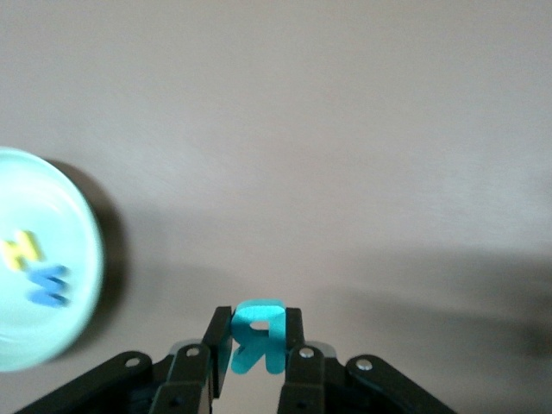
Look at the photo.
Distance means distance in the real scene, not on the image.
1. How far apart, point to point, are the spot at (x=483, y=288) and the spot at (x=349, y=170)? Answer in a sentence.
The spot at (x=483, y=288) and the spot at (x=349, y=170) are 0.152 meters apart.
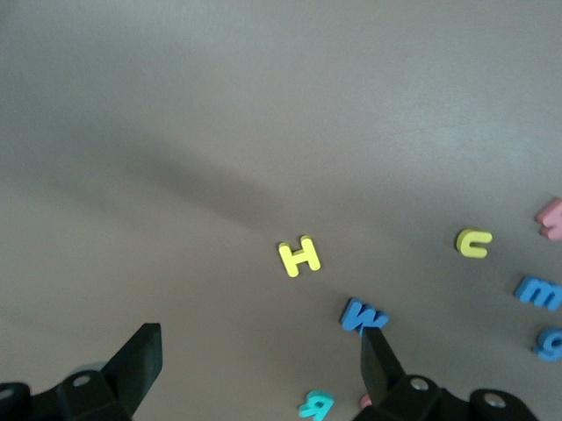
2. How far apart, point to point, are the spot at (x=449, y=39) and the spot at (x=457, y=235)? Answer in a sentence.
The spot at (x=449, y=39) and the spot at (x=457, y=235) are 0.157 meters apart.
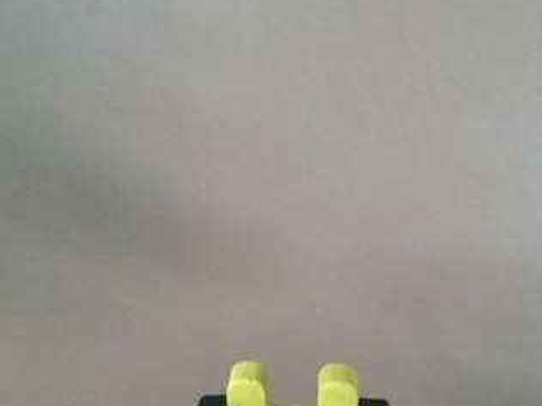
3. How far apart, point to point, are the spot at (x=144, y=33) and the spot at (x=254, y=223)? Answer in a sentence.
The spot at (x=144, y=33) and the spot at (x=254, y=223) are 0.093 meters apart.
